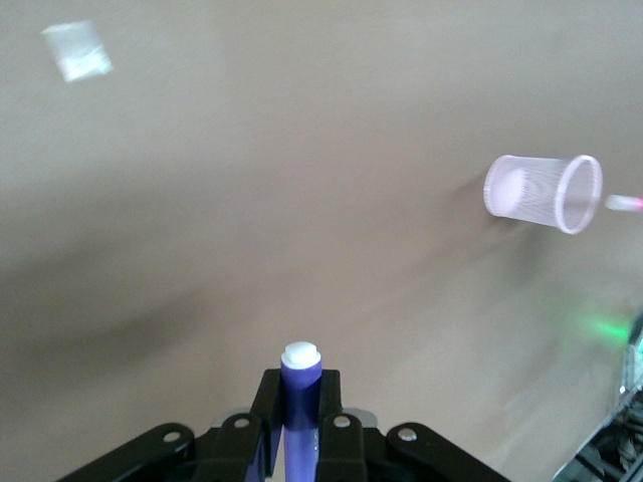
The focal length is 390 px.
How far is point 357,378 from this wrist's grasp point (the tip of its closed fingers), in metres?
0.30

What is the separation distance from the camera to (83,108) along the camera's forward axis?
0.25 metres

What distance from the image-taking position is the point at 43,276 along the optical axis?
0.26 metres

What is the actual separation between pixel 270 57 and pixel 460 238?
0.32 meters

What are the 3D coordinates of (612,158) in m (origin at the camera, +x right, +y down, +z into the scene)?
(0.497, -0.151, 0.666)

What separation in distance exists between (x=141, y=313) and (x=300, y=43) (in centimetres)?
25.3

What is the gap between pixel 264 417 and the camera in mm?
125

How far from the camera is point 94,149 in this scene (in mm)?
260

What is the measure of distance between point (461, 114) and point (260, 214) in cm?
26.5

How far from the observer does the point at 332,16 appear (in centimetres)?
32.9

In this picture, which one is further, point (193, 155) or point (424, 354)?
point (424, 354)

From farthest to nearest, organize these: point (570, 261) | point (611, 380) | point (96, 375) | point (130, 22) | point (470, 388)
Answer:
point (611, 380)
point (570, 261)
point (470, 388)
point (96, 375)
point (130, 22)

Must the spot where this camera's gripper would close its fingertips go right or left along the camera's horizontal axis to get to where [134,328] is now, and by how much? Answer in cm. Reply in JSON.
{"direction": "left", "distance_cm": 13.7}

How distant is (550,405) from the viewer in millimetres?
765

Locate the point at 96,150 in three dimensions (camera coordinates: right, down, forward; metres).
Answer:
(-0.154, -0.064, 0.260)

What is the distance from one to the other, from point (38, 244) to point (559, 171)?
1.622 ft

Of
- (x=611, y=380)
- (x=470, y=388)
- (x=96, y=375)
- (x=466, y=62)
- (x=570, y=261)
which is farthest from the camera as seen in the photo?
(x=611, y=380)

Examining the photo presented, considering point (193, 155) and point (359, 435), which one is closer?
point (359, 435)

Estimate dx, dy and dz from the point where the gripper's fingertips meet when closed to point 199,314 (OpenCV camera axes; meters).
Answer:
(-0.095, -0.004, 0.163)

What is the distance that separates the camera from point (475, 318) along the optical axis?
55.1 cm

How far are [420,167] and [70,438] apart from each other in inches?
15.76

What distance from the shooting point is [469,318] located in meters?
0.54

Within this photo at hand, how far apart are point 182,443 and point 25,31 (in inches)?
10.10

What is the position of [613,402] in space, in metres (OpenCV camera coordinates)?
(0.732, 0.397, 0.978)

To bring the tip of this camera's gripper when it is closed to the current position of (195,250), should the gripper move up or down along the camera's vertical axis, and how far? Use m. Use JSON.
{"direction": "up", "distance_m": 0.058}

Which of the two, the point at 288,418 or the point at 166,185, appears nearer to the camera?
the point at 288,418

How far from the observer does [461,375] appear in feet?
1.85
